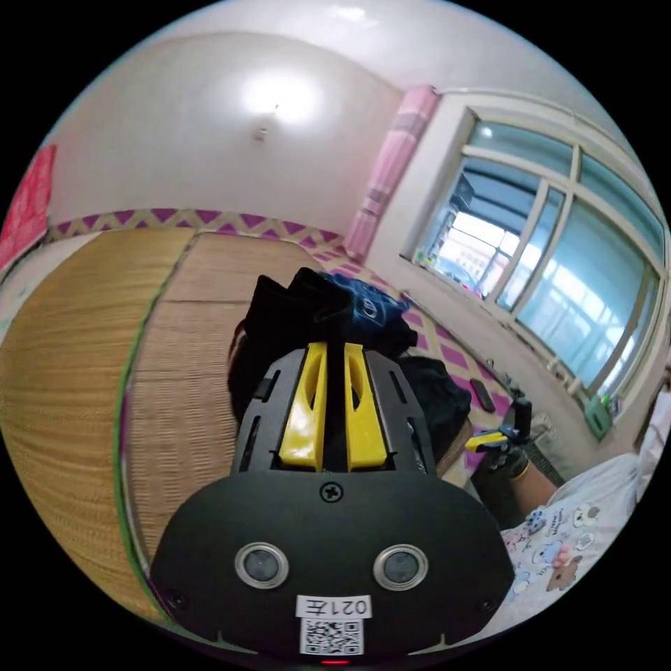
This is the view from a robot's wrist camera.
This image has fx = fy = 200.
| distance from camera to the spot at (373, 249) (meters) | 1.98 |
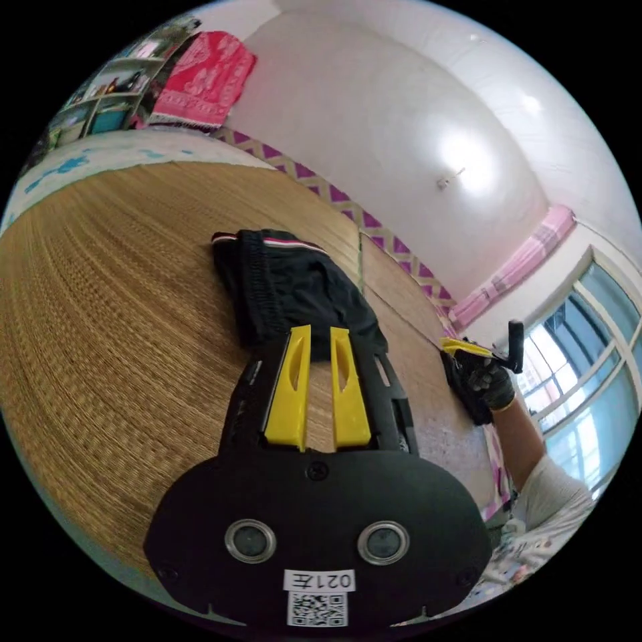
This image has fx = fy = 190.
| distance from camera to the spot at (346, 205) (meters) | 1.69 |
